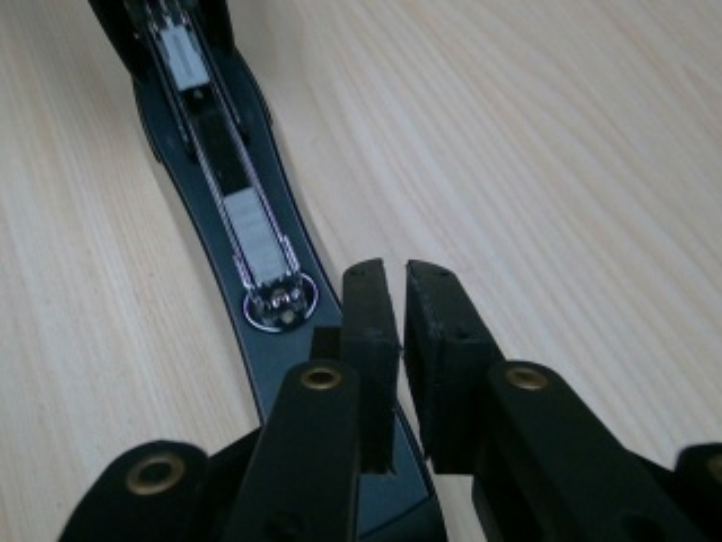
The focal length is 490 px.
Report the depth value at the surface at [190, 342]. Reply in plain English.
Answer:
Relative to the camera, the surface at [190, 342] sits at a depth of 191 millimetres.
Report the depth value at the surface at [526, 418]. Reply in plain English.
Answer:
Relative to the camera, the surface at [526, 418] sits at a depth of 63 millimetres.
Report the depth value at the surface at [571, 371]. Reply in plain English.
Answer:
Relative to the camera, the surface at [571, 371] sits at a depth of 196 millimetres.
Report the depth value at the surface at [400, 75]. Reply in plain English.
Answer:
Relative to the camera, the surface at [400, 75] sits at a depth of 239 millimetres.
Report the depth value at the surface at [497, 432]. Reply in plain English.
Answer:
Relative to the camera, the surface at [497, 432] sits at a depth of 67 millimetres.
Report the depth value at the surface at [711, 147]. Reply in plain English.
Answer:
Relative to the camera, the surface at [711, 147] sits at a depth of 235 millimetres.
